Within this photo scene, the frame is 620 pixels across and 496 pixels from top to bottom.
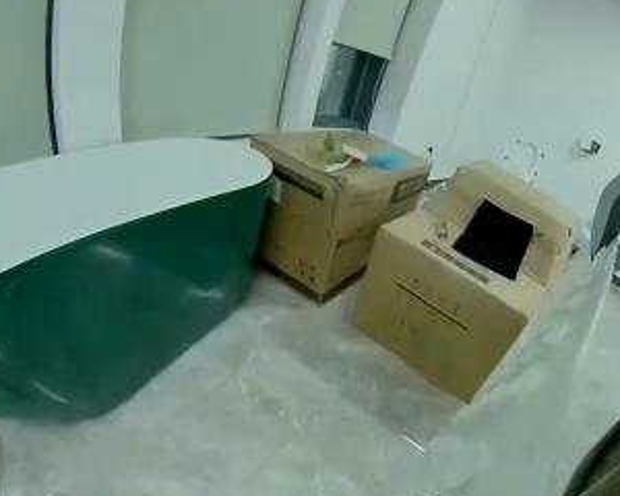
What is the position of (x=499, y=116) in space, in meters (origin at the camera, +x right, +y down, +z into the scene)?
(1.859, -1.543, 2.982)

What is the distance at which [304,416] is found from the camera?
0.93 m

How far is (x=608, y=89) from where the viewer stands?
2.17m

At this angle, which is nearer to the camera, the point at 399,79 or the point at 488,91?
the point at 399,79

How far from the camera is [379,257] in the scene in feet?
3.56

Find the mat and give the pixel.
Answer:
(534, 393)

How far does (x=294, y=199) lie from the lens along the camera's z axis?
4.086 ft

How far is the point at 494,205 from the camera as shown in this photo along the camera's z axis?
1.14m

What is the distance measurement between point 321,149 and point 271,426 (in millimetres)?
1057

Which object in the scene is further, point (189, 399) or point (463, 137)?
point (463, 137)

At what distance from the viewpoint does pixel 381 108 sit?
7.956ft

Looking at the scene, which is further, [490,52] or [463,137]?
[463,137]

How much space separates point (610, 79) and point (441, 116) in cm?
181.0

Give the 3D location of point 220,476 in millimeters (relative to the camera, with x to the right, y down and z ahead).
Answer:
(-296, 589, 755)

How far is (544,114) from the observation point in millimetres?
2663

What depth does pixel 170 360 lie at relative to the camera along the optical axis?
1.06 m

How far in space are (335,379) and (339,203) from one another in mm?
612

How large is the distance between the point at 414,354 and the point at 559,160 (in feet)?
9.76
